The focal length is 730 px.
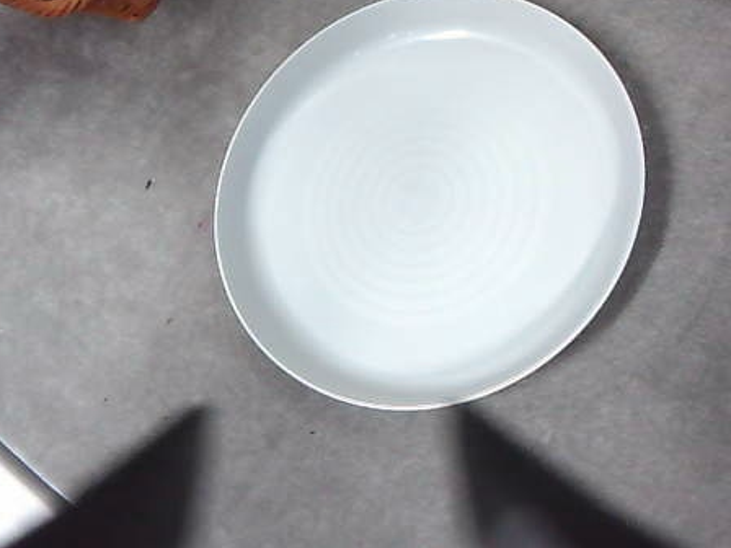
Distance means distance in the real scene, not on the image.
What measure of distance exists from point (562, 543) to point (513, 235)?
231 millimetres

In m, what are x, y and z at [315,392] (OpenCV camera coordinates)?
(-0.022, 0.052, 0.322)

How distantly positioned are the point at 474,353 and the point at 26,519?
0.774 ft

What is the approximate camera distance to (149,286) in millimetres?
368

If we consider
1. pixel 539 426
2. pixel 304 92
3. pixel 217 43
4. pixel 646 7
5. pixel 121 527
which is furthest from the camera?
pixel 217 43

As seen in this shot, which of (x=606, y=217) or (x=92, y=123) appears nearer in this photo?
(x=606, y=217)

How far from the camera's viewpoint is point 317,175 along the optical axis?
13.46 inches

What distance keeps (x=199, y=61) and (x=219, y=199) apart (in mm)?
98

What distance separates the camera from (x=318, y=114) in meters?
0.349

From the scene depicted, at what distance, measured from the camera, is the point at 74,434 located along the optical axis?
14.22 inches

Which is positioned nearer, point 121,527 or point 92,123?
point 121,527

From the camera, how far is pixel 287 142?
35.0 centimetres

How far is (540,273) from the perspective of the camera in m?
0.296

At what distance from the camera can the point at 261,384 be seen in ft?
1.088

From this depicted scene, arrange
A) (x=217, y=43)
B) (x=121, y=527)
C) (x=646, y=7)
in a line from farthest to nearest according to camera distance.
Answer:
(x=217, y=43) > (x=646, y=7) > (x=121, y=527)

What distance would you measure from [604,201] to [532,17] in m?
0.085

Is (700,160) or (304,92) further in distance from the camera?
(304,92)

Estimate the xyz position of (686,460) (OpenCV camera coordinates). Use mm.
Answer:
(112, 65, 267)

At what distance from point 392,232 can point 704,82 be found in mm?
136

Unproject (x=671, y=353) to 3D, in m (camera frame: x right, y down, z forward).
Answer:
(0.111, 0.029, 0.276)

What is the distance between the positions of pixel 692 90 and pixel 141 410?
0.279 m

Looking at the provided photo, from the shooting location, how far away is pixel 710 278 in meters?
0.278

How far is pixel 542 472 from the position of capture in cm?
9.8
